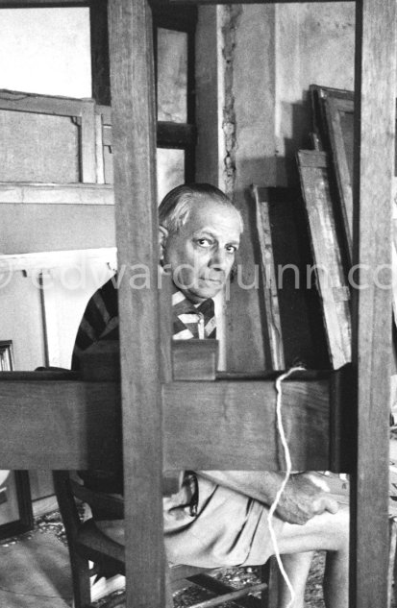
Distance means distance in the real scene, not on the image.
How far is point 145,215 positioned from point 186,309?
41.6 inches

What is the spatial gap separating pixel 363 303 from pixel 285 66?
133 inches

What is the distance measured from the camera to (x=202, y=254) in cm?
207

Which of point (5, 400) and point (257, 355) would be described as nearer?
point (5, 400)

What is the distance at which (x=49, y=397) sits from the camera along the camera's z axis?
3.55 feet

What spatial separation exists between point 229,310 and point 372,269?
3.20 metres

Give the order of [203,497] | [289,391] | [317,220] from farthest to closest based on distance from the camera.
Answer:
[317,220] > [203,497] > [289,391]

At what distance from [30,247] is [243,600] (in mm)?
1958

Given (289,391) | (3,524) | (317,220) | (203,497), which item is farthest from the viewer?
(317,220)

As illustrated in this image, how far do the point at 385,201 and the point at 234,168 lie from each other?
3.27 metres

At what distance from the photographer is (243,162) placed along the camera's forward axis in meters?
4.11

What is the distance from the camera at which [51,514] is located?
3383 millimetres

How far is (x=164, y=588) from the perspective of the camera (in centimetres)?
106

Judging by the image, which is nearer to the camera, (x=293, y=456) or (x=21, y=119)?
(x=293, y=456)

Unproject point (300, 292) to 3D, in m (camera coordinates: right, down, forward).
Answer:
(0.58, -0.07, 3.99)

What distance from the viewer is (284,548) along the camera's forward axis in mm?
1815

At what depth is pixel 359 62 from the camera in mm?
922

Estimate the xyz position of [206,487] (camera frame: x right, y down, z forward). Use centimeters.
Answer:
(2, 44, 168)

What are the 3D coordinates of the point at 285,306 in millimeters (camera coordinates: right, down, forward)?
(496, 17, 3993)

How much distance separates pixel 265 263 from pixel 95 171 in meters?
1.07

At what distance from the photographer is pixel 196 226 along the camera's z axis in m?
2.06

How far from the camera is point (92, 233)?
3.54m

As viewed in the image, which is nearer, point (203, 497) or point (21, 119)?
point (203, 497)
